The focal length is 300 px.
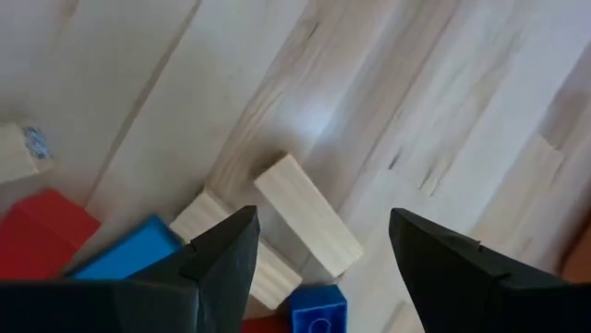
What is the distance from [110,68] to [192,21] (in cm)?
4.6

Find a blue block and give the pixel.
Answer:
(134, 252)

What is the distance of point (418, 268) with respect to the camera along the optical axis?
8.5 cm

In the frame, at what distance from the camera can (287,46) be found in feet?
0.526

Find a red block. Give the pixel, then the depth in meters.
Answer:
(42, 227), 0.128 meters

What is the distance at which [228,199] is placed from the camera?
16.6 centimetres

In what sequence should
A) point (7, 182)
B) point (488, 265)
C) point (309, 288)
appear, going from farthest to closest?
point (309, 288), point (7, 182), point (488, 265)

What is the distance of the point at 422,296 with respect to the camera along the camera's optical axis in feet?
0.273

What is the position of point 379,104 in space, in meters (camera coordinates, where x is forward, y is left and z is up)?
(0.178, -0.049, 0.038)

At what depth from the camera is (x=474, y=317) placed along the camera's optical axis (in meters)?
0.063

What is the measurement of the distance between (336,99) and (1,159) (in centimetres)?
16.1

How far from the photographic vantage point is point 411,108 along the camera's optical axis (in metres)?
0.183

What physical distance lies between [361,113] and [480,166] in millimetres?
96

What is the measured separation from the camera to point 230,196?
166 millimetres

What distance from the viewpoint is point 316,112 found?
170 millimetres

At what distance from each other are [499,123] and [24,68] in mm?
268

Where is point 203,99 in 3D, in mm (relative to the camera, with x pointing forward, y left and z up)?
(155, 49, 35)

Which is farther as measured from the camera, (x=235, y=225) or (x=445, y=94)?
(x=445, y=94)

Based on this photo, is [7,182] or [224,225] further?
[7,182]
